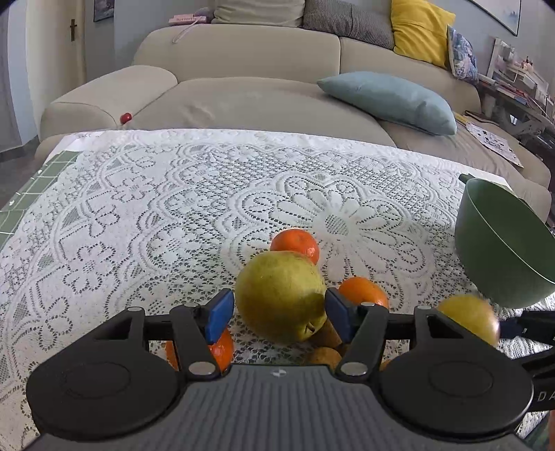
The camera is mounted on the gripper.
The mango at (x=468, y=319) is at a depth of 13.4 cm.
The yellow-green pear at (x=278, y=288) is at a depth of 15.1 cm.
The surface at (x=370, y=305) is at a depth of 10.5 cm.
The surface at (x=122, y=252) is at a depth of 23.2 cm.
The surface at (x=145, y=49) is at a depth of 88.4 cm.
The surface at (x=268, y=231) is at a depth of 27.8 cm.
